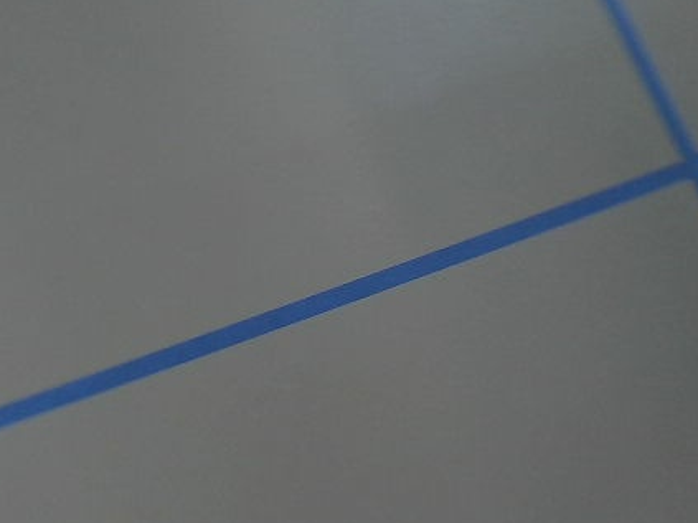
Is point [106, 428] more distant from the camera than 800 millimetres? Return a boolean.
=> False
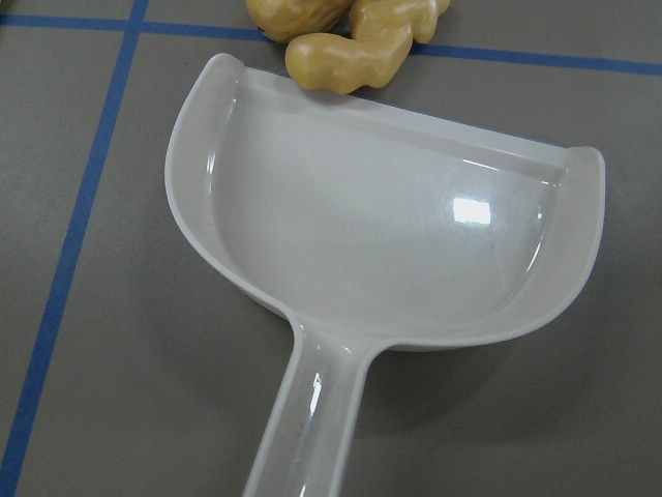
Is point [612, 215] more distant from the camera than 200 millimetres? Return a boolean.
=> True
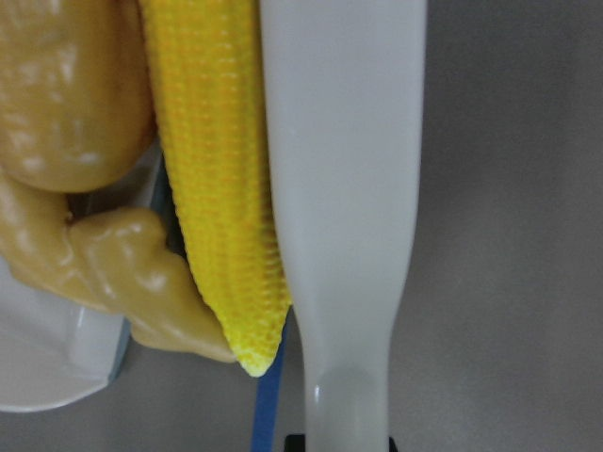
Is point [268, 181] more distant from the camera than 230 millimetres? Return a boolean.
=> False
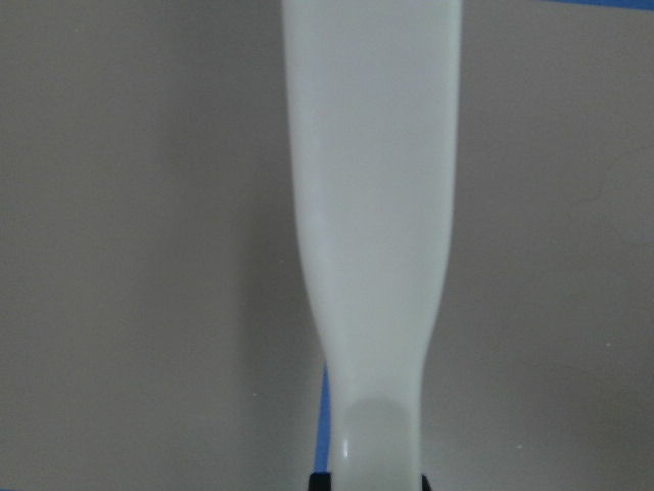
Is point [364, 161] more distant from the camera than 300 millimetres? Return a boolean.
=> False
